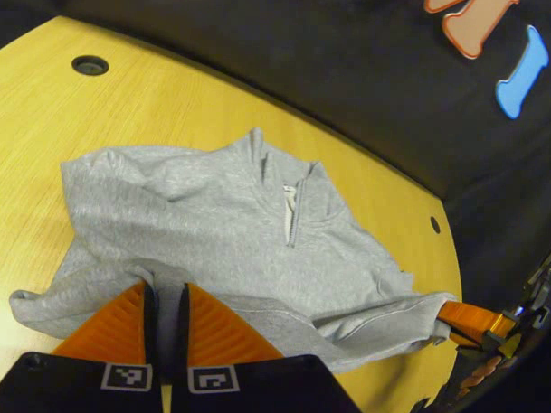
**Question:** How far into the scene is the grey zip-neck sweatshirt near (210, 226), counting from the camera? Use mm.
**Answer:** 274 mm

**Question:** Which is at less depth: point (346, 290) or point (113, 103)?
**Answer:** point (113, 103)

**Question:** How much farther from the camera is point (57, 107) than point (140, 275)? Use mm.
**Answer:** 89 mm

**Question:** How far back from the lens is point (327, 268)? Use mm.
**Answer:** 349 mm

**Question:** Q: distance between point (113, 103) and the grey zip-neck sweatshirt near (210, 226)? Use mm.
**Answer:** 208 mm

